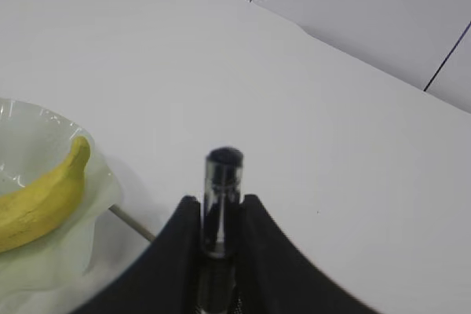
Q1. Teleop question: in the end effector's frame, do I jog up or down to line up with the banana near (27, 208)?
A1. down

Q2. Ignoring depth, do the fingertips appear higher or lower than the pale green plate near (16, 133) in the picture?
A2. lower

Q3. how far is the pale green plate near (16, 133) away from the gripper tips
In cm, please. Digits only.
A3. 29.3

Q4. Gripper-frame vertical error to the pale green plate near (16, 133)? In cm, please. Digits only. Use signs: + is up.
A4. -7.8

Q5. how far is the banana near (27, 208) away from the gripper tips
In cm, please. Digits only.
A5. 22.1

